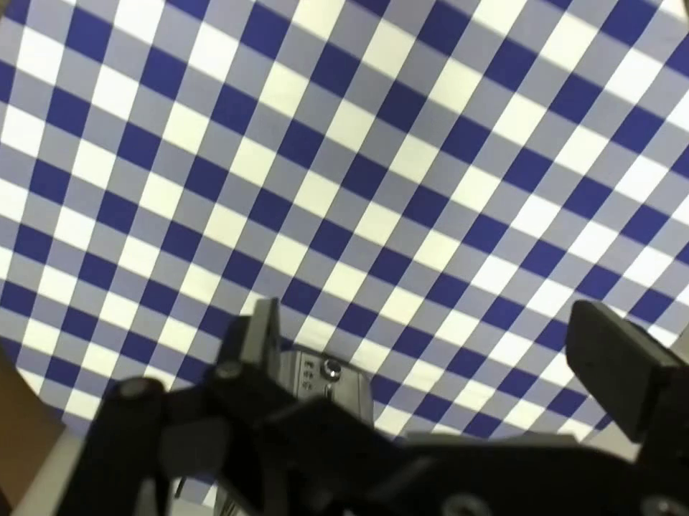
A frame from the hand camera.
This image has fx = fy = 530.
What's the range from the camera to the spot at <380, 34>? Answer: 535 mm
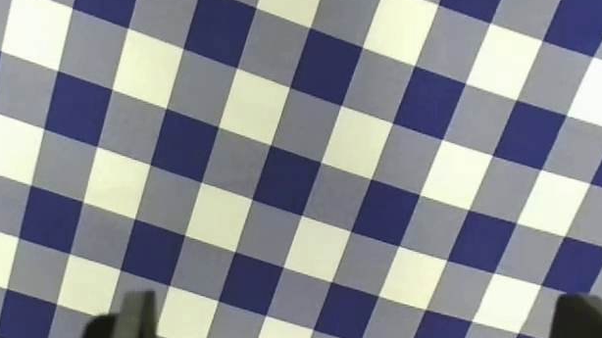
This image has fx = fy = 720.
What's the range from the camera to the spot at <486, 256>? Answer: 581 mm
